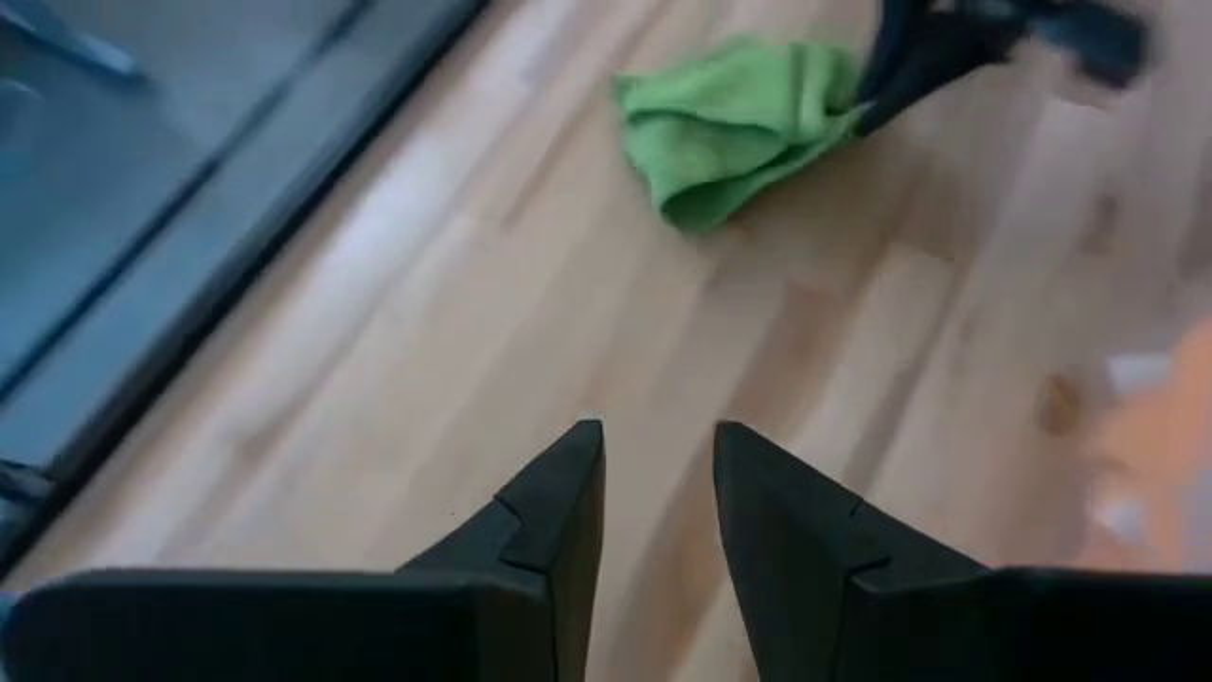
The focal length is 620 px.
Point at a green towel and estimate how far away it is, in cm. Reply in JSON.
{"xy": [739, 114], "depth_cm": 35.5}
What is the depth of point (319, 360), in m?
0.40
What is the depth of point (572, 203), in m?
0.41
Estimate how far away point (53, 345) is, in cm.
155.8
